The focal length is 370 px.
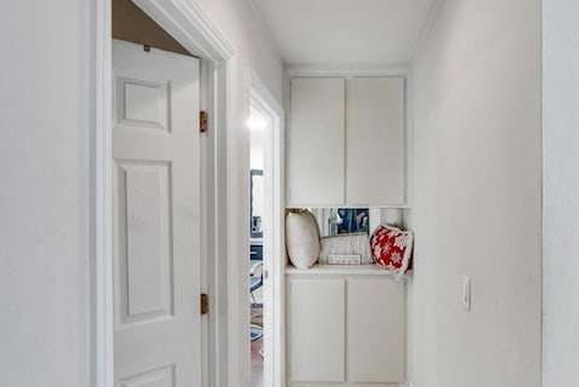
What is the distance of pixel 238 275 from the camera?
5.46ft

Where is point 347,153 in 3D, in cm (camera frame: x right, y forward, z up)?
(45, 283, 31)

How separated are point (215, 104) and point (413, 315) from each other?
1.95m

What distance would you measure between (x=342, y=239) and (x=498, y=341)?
193 centimetres

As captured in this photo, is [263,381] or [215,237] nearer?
[215,237]

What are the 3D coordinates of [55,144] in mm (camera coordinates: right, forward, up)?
(-416, 724, 87)

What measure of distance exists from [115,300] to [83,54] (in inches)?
32.7

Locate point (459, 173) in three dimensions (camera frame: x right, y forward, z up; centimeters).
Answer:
(69, 145, 8)

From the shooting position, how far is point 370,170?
9.19 feet

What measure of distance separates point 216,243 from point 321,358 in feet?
5.64

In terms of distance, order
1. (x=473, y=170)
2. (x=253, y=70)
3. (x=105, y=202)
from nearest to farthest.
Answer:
1. (x=105, y=202)
2. (x=473, y=170)
3. (x=253, y=70)

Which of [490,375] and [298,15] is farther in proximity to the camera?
[298,15]

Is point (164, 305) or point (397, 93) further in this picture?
point (397, 93)

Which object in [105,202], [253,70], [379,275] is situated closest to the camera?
[105,202]

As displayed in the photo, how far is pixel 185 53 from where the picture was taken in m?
1.78

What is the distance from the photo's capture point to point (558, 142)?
813mm

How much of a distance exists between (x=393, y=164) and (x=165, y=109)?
182 centimetres

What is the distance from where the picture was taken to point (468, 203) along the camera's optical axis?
1.34 meters

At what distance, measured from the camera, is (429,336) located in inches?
79.5

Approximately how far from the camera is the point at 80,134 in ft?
2.53

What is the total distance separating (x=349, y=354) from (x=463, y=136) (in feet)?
6.51

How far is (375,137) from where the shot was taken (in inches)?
110

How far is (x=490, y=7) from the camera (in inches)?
44.8
